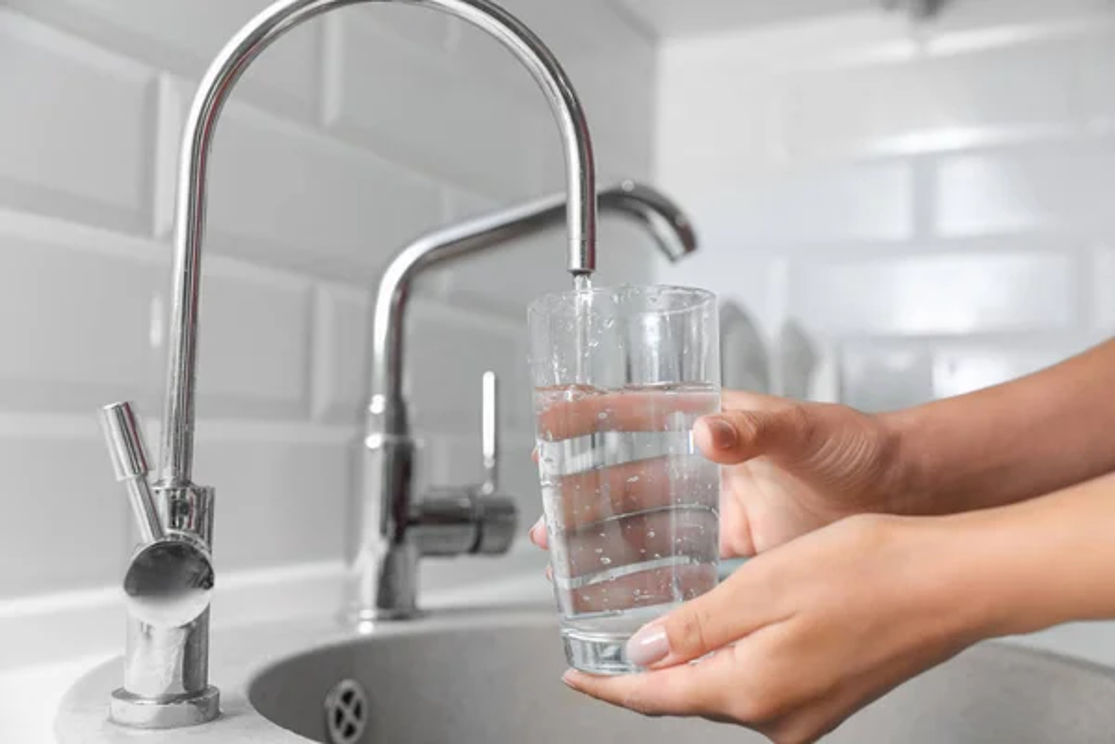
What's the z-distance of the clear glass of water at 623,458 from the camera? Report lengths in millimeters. Estimated at 706 mm.
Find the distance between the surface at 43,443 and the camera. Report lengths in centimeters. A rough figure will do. It's about 83 cm away.
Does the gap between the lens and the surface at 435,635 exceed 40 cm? yep
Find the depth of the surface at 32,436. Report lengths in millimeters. It's roughly 823 mm from the lens.
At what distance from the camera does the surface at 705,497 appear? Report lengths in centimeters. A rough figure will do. I'd say 72 cm.
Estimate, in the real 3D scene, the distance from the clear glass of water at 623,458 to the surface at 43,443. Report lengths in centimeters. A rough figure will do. Straight line: 28 cm.
